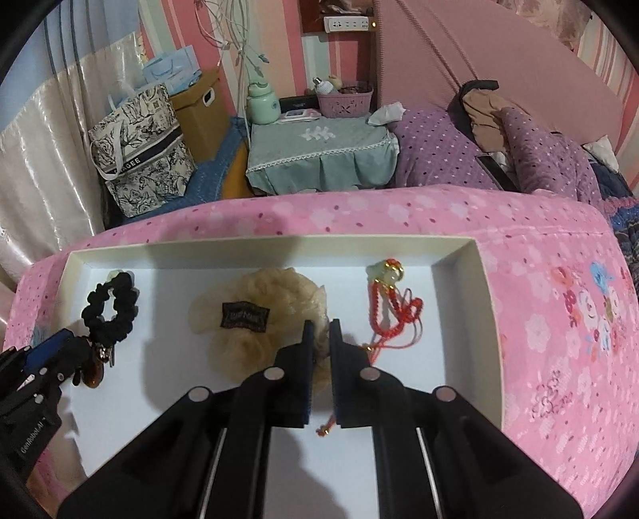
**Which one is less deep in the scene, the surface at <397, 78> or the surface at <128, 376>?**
surface at <128, 376>

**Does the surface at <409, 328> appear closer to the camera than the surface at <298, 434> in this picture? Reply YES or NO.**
NO.

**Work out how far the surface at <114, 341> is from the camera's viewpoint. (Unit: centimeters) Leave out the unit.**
12.9

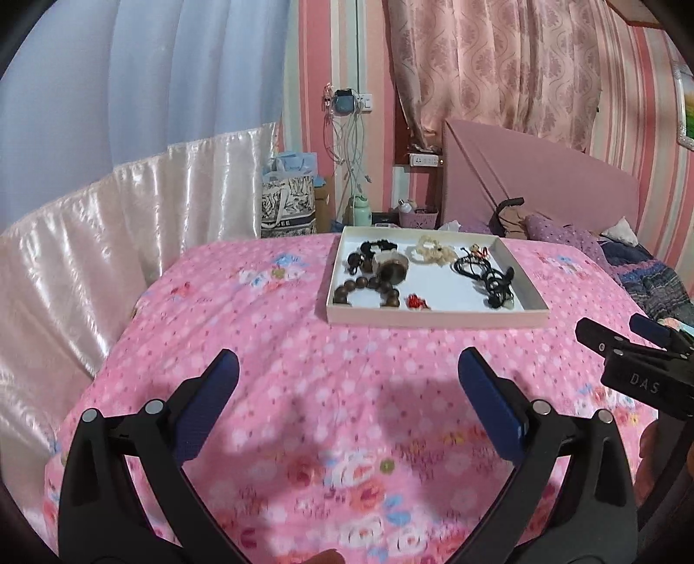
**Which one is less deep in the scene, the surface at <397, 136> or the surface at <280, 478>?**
surface at <280, 478>

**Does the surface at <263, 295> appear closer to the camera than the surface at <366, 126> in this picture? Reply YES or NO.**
YES.

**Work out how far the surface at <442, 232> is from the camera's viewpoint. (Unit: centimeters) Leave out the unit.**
51.2

